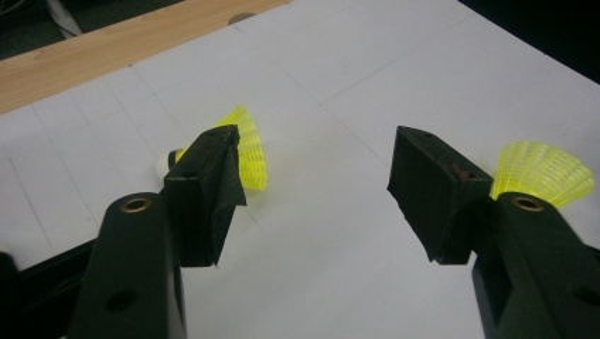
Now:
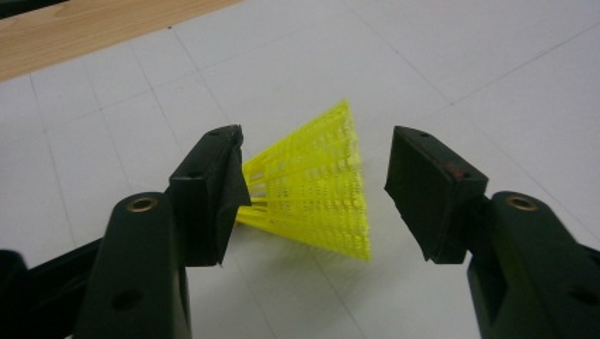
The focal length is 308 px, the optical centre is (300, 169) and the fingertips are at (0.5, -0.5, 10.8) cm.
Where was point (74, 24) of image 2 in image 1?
[52, 65]
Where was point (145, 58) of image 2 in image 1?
[114, 87]
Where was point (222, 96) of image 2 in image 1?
[173, 110]
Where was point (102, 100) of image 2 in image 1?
[89, 118]
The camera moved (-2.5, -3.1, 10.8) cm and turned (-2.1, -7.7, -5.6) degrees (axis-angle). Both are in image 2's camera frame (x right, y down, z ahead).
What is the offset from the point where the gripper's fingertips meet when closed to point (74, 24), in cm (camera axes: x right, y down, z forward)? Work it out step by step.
Same point in image 1: (52, 65)
Lens distortion: small
Corrected for the turn = (52, 65) rotated by (2.1, 7.7, 5.6) degrees = (122, 42)
Parallax in x = 122 - 74 = 48 px
Pixels from centre = 122 - 300 = -178 px
Depth = (focal length × move right - pixels from centre × move ahead) / parallax = (308 × (-2.5) - (-178) × 10.8) / 48 = (-770 - (-1922.4)) / 48 = 1152.4 / 48 = 24.0 cm
Right of the camera ≈ -17.8 cm
Down from the camera ≈ -11.5 cm
Offset = (right, down, depth) - fingertips = (-17.8, -11.5, 24.0) - (0.5, -0.5, 10.8) = (-18.3, -11.0, 13.2) cm
Between the fingers? no
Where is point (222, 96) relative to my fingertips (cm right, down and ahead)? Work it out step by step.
Same point in image 1: (173, 110)
Lens distortion: small
Corrected for the turn = (173, 110) rotated by (2.1, 7.7, 5.6) degrees = (225, 91)
Parallax in y = 91 - 96 = -5 px, too small to triangulate
Depth ≈ 18.5 cm
Right of the camera = (x - centre x) × depth / focal length = (222 - 300) × 18.5 / 308 = -4.7 cm
Down from the camera = (y - centre y) × depth / focal length = (96 - 169) × 18.5 / 308 = -4.4 cm
Offset = (right, down, depth) - fingertips = (-4.7, -4.4, 18.5) - (0.5, -0.5, 10.8) = (-5.2, -3.9, 7.7) cm
Between the fingers? no
